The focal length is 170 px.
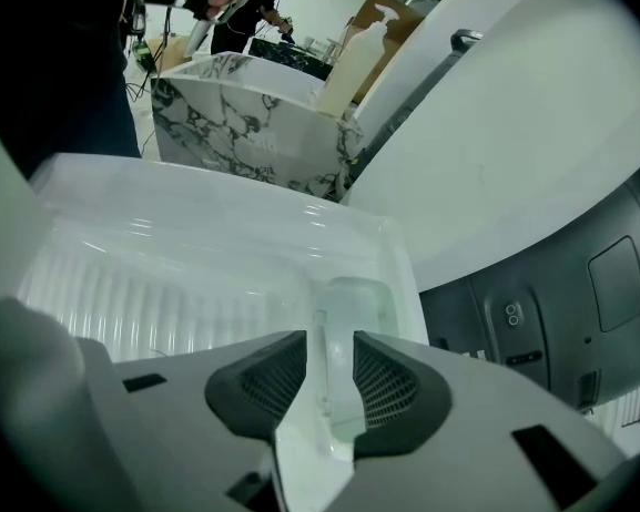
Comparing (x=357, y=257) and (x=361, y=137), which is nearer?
(x=357, y=257)

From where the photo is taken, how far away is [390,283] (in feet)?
0.54

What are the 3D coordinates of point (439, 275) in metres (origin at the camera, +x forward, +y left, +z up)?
(0.216, -0.179, -0.031)

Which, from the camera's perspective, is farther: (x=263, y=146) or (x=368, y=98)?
(x=368, y=98)

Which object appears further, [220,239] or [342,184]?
[342,184]

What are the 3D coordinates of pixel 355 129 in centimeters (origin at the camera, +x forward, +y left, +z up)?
(30.5, -7.3, 27.7)

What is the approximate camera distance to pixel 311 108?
0.26 meters

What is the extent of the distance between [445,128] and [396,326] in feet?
0.77

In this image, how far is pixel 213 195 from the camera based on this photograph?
12.4 cm

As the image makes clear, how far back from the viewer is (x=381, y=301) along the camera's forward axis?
0.15 metres

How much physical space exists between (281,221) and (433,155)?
0.19 m

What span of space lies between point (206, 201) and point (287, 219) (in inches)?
2.79

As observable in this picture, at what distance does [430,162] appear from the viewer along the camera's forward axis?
159 mm

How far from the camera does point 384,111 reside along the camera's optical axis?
0.67 meters

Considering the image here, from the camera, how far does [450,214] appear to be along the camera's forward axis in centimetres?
13.7

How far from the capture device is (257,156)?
34.7 centimetres

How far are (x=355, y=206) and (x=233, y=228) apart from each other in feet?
0.79
